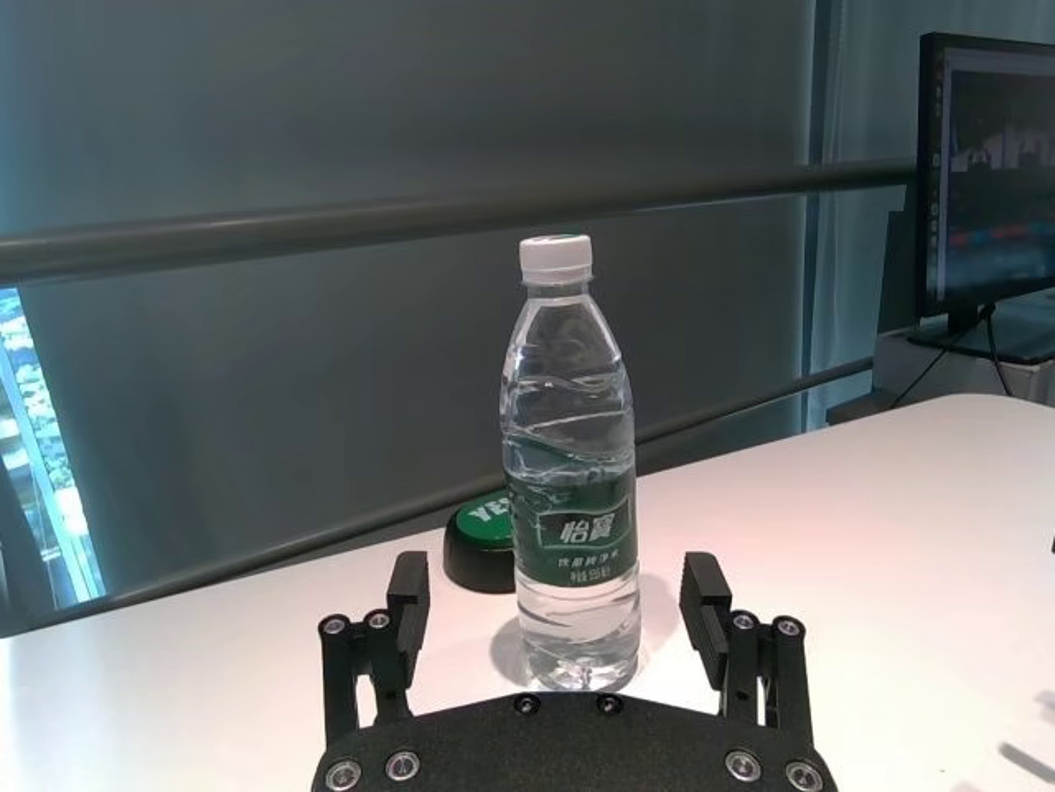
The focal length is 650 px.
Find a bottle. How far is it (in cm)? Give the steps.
Pixel: (569, 494)
Edge pixels: (504, 466), (635, 459)
Size in pixels = √((635 - 504)² + (466 - 459)²) = 131 px
Actual size ≈ 6.1 cm
Depth = focal length × actual size / size in pixels = 650 × 6.1 / 131 = 30.3 cm
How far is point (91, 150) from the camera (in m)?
0.73
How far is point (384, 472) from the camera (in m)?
1.02
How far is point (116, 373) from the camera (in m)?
0.81
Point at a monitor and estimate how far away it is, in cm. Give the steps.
Pixel: (989, 164)
Edge pixels: (983, 303), (987, 39)
Size in pixels = √((987 - 983)² + (303 - 39)²) = 264 px
Actual size ≈ 35.9 cm
Depth = focal length × actual size / size in pixels = 650 × 35.9 / 264 = 88.4 cm
